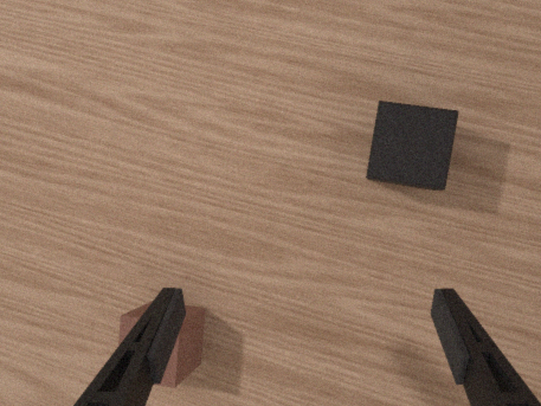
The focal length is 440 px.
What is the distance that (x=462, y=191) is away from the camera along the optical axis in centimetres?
20.5

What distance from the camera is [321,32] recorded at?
221 mm

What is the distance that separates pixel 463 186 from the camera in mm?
205

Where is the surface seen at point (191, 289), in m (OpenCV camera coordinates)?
(-0.042, 0.046, 0.241)

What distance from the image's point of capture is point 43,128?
26.1cm

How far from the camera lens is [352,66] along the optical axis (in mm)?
217

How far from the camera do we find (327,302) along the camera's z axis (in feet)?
0.729

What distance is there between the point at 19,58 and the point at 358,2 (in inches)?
7.64

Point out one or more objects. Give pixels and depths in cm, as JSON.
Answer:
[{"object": "cube", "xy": [412, 146], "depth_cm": 17.9}]

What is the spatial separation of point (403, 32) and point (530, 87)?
0.216 feet

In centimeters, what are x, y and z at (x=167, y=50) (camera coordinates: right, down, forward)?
(-5.5, -8.2, 24.2)

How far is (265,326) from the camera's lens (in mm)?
231

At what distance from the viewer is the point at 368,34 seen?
215 millimetres
